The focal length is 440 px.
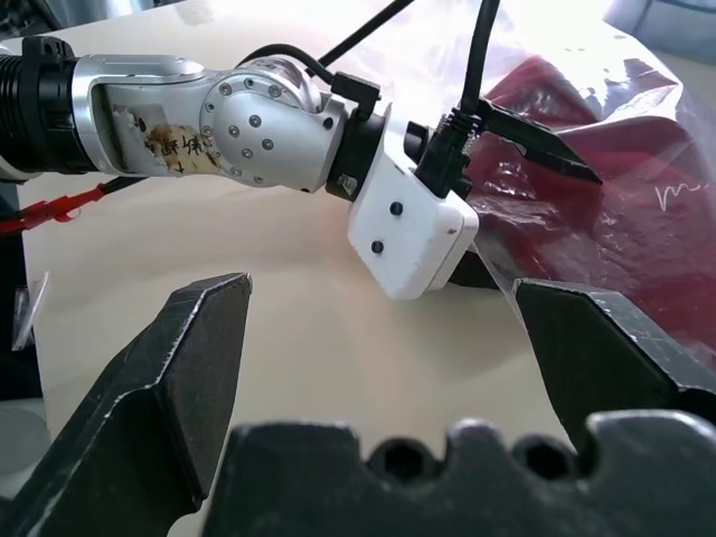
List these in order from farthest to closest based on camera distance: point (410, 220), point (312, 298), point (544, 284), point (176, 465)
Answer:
point (312, 298)
point (410, 220)
point (544, 284)
point (176, 465)

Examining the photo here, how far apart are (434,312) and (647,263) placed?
0.334 ft

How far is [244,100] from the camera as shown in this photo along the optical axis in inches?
7.76

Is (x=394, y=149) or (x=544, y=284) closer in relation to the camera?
(x=544, y=284)

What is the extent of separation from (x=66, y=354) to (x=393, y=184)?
19.8 cm

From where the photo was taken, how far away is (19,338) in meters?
0.245

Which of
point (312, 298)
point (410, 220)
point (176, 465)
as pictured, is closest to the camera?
point (176, 465)

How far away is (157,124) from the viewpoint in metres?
0.207

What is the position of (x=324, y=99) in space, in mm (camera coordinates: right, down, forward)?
(-13, -80, 207)

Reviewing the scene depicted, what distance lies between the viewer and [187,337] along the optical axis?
0.067m

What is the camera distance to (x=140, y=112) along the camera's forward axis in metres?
0.205

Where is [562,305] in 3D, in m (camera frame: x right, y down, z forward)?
(0.039, 0.007, 0.082)

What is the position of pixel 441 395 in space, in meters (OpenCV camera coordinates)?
(0.043, 0.061, 0.211)

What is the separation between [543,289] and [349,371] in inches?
5.73

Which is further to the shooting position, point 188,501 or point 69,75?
point 69,75

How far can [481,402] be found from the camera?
0.207 m

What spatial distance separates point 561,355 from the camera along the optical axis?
0.084 meters

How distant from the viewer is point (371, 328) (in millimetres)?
234

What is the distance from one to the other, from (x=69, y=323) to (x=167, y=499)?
0.748 ft

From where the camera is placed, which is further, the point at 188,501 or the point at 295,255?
the point at 295,255

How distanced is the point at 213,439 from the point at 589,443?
0.183ft

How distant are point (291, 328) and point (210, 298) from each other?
0.534ft

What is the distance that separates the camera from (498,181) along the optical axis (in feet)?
0.763
